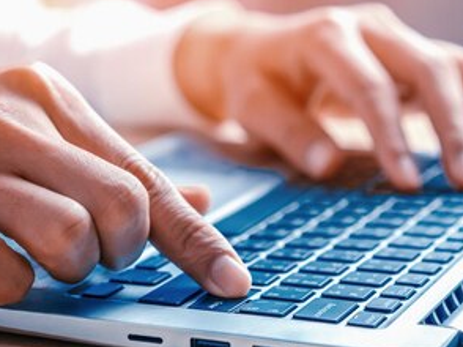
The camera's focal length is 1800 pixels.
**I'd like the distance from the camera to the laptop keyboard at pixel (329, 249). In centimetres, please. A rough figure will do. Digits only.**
67

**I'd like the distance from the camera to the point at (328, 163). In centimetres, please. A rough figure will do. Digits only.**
82

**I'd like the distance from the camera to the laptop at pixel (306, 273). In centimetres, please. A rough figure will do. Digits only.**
63

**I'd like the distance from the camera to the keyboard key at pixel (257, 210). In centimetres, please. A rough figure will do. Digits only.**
75

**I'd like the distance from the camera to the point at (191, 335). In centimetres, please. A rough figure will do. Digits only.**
59

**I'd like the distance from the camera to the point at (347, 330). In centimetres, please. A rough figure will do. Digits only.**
58

